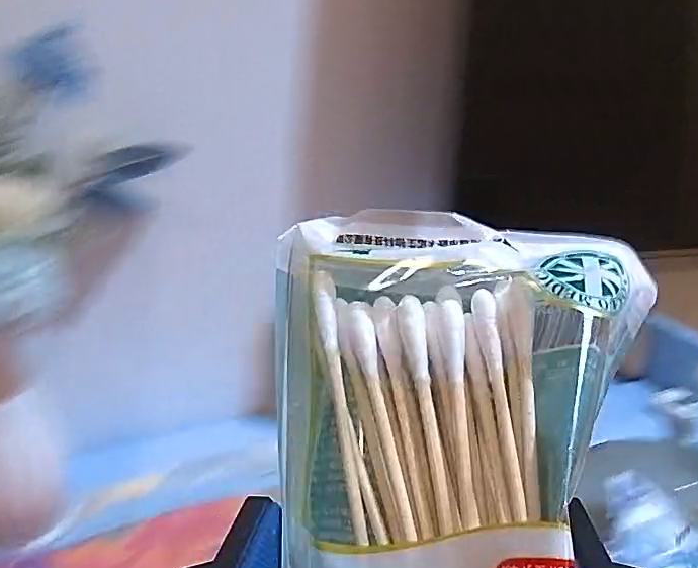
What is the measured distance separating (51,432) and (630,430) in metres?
0.549

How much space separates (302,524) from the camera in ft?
0.356

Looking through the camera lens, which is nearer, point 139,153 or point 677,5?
point 139,153

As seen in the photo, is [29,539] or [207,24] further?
[207,24]

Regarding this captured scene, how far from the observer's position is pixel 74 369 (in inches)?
19.17

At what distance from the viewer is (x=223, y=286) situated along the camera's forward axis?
53.4 centimetres

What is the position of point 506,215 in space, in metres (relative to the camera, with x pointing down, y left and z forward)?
(-0.062, -0.137, 0.531)

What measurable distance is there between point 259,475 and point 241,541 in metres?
0.401

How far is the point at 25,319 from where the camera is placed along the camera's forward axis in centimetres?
33.3

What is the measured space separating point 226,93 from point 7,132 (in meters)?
0.180

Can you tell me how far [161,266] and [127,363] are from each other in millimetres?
90

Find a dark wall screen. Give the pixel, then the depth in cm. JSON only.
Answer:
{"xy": [659, 41], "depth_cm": 55.9}

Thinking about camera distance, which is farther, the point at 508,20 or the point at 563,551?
the point at 508,20

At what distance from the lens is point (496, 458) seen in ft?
0.345

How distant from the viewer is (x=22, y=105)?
379 millimetres

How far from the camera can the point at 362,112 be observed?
54.2 cm

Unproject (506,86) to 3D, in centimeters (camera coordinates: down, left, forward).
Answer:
(-16.6, -12.7, 48.9)

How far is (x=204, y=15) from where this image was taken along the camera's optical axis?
44.7cm
